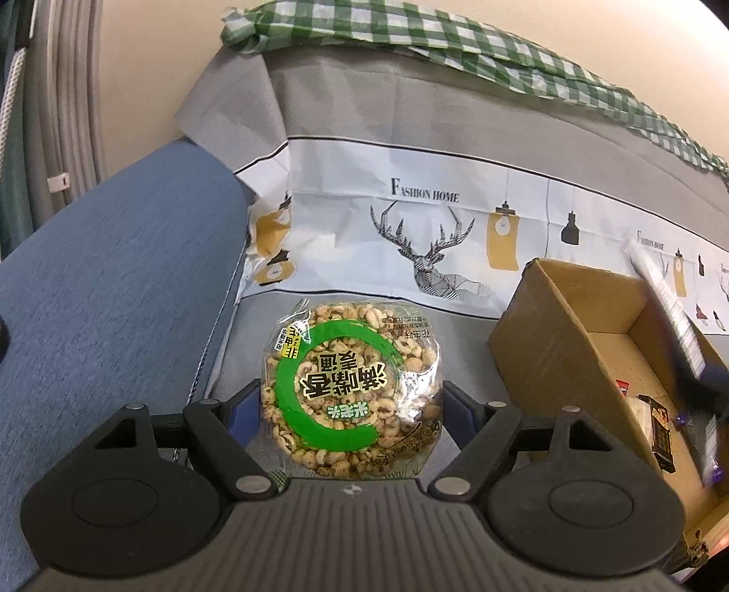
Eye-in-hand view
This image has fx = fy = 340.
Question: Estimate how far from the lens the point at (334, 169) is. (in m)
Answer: 0.506 metres.

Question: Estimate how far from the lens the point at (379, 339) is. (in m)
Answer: 0.137 metres.

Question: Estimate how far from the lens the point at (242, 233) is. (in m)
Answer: 0.435 metres.

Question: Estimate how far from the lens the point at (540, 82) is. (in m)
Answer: 0.447 metres.

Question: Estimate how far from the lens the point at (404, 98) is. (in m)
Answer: 0.476 metres.

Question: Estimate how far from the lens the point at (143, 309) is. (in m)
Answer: 0.212 metres.

